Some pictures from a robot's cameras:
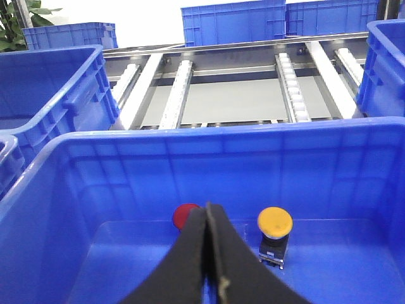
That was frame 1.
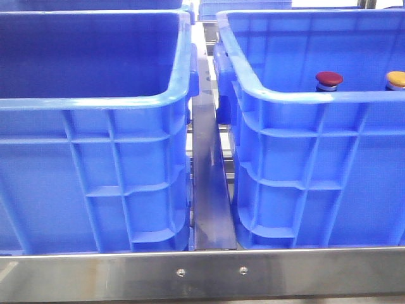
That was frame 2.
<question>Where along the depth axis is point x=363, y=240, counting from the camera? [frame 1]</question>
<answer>approximately 41.2cm</answer>
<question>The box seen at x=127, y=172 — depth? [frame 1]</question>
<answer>approximately 41.6cm</answer>
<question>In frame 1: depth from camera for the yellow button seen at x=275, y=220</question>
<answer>approximately 35.9cm</answer>
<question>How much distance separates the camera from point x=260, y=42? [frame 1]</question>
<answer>approximately 101.5cm</answer>
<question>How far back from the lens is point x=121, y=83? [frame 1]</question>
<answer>approximately 92.0cm</answer>
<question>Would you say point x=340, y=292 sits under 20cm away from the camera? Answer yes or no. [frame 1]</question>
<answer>no</answer>
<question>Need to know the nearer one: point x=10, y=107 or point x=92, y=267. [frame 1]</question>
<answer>point x=92, y=267</answer>
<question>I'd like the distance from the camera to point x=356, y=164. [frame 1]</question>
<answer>approximately 37.9cm</answer>
